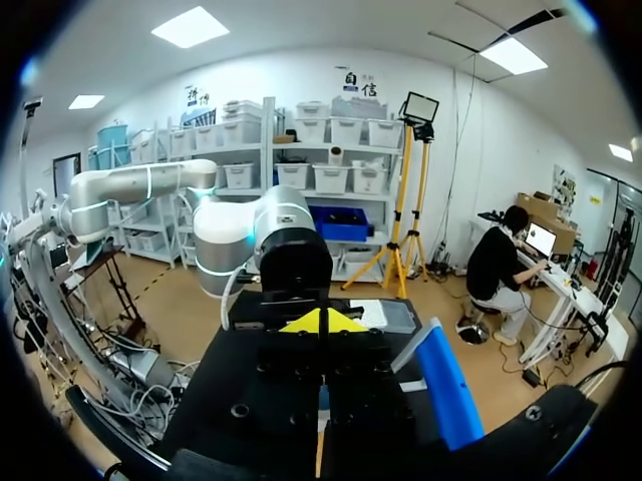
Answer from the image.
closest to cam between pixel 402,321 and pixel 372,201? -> Pixel 402,321
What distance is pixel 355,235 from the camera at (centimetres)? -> 186 cm
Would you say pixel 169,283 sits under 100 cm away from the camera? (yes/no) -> No
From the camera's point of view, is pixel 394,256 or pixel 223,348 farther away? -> Pixel 394,256
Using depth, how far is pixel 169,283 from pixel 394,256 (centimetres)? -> 244 cm
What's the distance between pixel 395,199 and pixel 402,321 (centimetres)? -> 134 cm
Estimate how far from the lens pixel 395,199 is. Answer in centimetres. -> 178 cm
